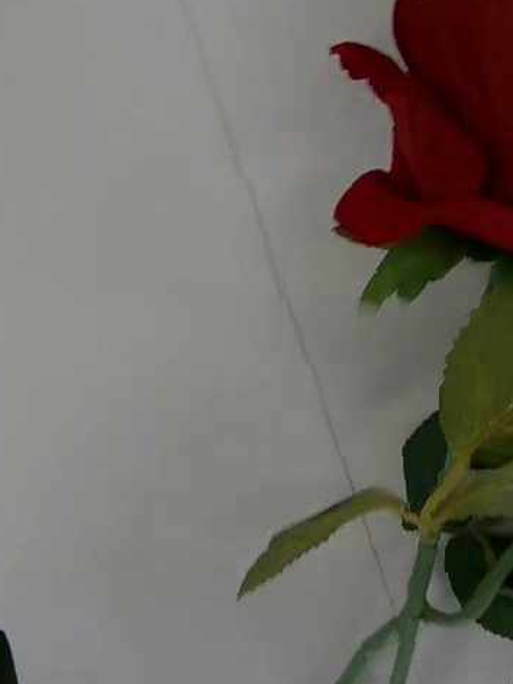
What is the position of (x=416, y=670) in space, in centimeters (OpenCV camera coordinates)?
(6.2, 12.7, 21.4)

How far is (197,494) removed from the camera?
0.236 metres

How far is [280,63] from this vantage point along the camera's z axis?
170 mm

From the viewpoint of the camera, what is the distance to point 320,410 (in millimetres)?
199

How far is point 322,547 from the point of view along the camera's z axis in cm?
21.6

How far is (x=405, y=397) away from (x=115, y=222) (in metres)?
0.122

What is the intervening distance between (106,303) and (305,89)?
0.363ft

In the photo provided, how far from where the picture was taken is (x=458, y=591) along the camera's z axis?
18.2cm

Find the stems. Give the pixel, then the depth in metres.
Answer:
[396,667], 0.204 metres

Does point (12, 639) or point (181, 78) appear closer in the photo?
point (181, 78)

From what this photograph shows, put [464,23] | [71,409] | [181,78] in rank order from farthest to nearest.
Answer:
[71,409] → [181,78] → [464,23]

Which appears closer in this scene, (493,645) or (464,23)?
(464,23)

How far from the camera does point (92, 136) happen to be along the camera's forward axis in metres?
0.206

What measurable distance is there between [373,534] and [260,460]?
0.049 meters

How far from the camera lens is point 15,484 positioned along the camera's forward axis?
0.292m

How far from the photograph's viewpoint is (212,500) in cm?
23.4

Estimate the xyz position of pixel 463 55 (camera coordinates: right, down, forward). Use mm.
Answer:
(37, -52, 105)

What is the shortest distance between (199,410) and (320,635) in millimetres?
107
